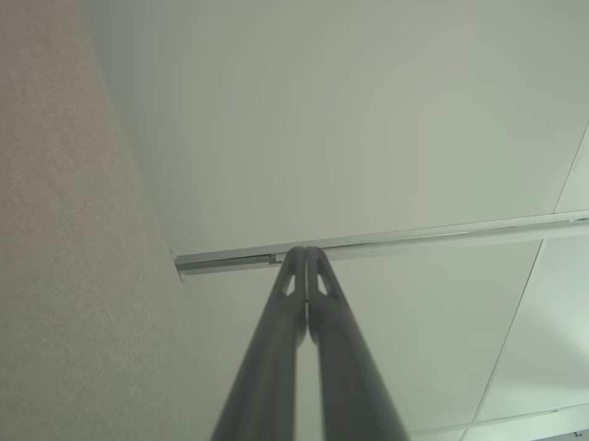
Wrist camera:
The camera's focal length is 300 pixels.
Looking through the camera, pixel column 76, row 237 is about 8.7 inches away.
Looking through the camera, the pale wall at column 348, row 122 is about 24.6 inches away.
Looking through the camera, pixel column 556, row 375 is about 42.1 inches away.
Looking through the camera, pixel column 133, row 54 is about 21.3 inches away.
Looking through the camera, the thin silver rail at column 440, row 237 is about 30.0 inches away.
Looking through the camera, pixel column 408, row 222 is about 29.3 inches away.
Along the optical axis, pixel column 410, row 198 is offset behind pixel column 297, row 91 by 4.8 inches.
